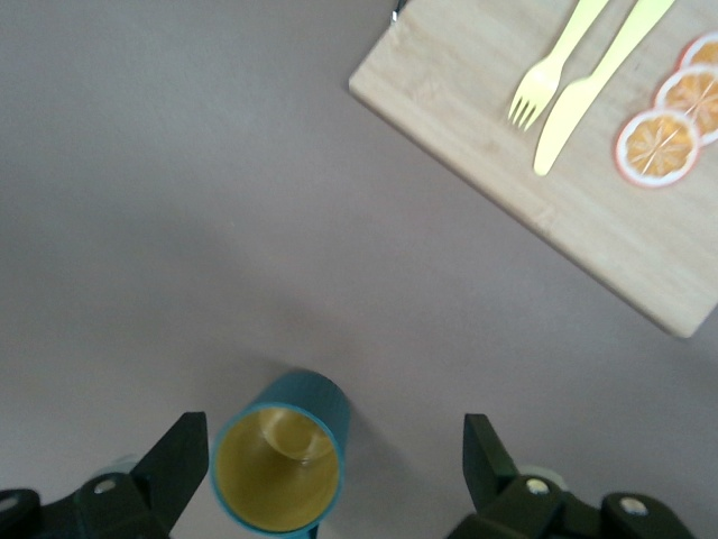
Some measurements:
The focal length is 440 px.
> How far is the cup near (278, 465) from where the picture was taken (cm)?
Roughly 33.7 centimeters.
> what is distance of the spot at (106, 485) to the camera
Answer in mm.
Looks like 104 millimeters.
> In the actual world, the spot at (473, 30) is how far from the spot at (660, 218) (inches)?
Around 8.0 inches.
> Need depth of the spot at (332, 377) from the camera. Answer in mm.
Somewhere near 358 millimeters.
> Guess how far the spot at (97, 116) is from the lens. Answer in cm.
Roughly 36.5 centimeters from the viewpoint.
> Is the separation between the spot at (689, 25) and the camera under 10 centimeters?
No.
